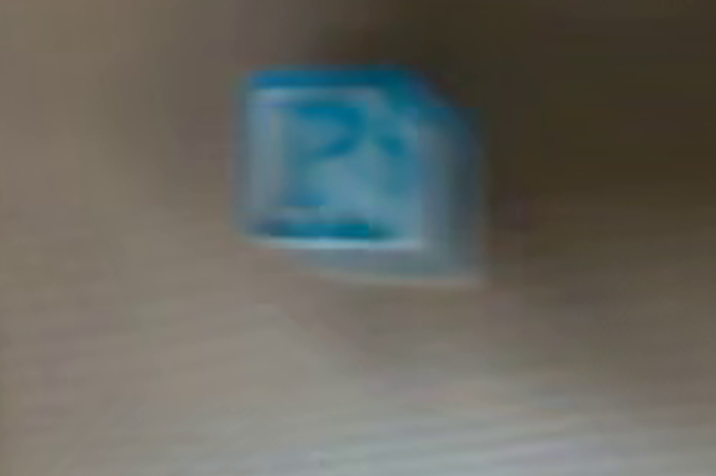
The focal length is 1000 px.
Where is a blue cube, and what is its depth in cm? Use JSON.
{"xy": [361, 170], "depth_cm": 17.1}
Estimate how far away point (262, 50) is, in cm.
20.8
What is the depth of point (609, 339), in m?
0.187
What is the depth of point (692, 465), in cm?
18.1
